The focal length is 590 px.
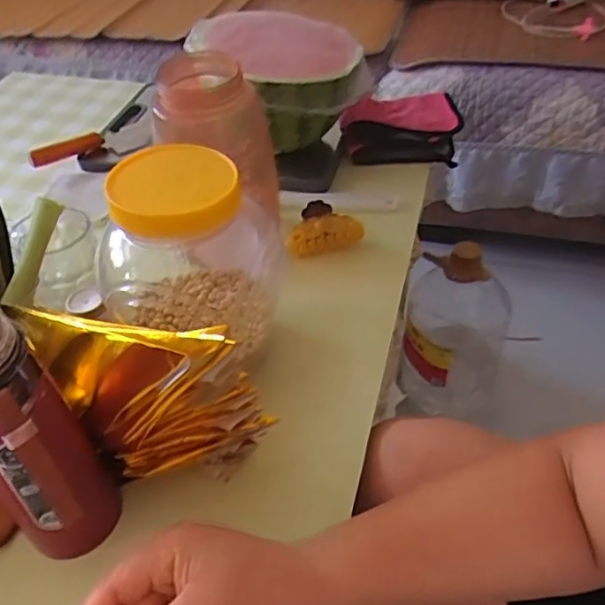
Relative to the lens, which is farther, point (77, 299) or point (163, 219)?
point (77, 299)

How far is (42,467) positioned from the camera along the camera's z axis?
343 millimetres

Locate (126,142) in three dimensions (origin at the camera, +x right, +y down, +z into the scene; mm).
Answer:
(-244, -222, 822)

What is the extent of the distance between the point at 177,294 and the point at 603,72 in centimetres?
96.6

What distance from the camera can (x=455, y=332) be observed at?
109.3cm

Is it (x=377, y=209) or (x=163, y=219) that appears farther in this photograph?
(x=377, y=209)

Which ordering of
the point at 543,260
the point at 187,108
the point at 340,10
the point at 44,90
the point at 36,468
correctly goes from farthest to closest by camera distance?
the point at 340,10, the point at 543,260, the point at 44,90, the point at 187,108, the point at 36,468

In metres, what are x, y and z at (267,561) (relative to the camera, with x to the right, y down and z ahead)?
(-0.020, 0.147, 0.337)

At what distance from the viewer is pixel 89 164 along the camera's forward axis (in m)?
0.806

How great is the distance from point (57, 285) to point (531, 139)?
931 millimetres

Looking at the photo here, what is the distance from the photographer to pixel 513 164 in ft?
3.834

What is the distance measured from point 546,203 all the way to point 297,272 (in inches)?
31.09

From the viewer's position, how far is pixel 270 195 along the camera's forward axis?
586 mm

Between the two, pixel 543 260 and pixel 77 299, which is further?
pixel 543 260

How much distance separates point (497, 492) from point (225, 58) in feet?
1.425

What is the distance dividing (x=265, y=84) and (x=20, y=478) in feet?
1.485

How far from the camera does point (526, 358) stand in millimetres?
1189

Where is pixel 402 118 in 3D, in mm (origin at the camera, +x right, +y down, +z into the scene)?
(141, -261, 837)

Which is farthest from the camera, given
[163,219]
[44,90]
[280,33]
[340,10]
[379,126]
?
[340,10]

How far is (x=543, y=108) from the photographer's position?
109.8 cm

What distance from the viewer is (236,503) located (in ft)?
1.520

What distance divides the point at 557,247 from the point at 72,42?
45.75 inches

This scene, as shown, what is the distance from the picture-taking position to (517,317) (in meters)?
1.214
